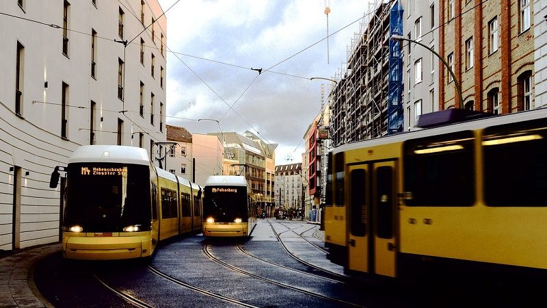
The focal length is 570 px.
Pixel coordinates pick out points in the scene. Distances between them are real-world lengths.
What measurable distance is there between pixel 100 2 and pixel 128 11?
5.36m

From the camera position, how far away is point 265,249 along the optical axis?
19828 mm

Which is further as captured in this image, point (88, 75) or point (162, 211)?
point (88, 75)

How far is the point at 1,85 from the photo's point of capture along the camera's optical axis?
55.9ft

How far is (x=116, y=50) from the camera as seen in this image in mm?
31750

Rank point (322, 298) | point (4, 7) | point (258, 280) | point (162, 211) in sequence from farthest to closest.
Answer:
point (162, 211) > point (4, 7) > point (258, 280) > point (322, 298)

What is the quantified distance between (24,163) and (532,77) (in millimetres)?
17629

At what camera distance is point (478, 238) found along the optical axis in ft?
27.7

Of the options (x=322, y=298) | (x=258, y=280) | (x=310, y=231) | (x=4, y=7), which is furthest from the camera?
(x=310, y=231)

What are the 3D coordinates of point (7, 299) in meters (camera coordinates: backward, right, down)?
(-8.95, -4.13, 2.26)

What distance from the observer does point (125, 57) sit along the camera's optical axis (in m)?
33.6

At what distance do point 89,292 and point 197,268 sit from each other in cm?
403

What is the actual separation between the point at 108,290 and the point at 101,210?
143 inches

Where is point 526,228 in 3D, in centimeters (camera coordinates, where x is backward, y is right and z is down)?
(-768, 339, 100)

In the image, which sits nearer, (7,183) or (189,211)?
(7,183)

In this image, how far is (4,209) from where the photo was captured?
17375 millimetres

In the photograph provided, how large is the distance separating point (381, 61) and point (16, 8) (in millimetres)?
35256

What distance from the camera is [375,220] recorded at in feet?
35.8

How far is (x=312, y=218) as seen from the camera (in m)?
77.6

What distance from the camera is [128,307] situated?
8688 mm

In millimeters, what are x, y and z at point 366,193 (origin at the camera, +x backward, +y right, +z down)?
(-11352, 1830, 776)

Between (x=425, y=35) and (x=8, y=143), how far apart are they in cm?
2401

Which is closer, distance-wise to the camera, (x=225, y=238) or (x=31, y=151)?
(x=31, y=151)
